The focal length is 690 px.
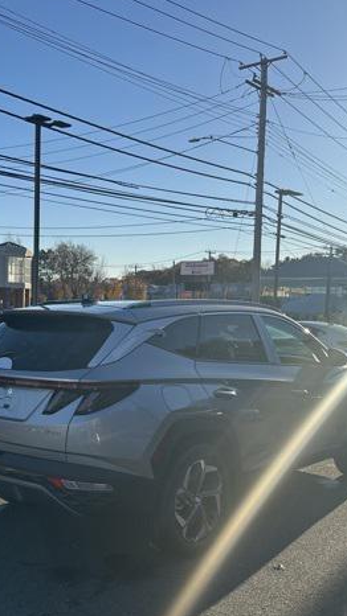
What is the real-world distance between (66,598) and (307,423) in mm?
2700

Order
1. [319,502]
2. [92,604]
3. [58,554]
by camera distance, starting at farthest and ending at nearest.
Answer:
1. [319,502]
2. [58,554]
3. [92,604]

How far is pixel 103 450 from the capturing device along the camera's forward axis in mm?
4099

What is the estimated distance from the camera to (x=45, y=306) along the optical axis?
5089 mm

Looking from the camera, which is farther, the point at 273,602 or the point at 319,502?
the point at 319,502

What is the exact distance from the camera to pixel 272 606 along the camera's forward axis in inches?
153

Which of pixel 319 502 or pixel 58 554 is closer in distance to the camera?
pixel 58 554

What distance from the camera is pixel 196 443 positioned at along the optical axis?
4.60 m

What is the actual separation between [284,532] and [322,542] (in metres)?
0.33

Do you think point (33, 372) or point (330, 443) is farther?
point (330, 443)

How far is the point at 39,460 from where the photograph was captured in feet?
13.8

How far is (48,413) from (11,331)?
3.01ft

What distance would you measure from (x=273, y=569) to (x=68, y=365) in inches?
73.5

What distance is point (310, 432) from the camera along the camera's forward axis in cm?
590

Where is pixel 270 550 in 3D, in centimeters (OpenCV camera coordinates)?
(68, 169, 476)

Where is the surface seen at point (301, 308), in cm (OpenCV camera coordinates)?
(1432, 11, 7778)

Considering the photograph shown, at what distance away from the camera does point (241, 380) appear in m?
5.08

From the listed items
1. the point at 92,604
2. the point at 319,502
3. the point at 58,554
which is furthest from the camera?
the point at 319,502

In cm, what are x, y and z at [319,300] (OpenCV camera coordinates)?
(1642, -78, 7798)

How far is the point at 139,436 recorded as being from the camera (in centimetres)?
421

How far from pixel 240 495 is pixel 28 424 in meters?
1.82

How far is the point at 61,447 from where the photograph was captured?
163 inches

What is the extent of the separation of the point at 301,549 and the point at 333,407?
68.4 inches
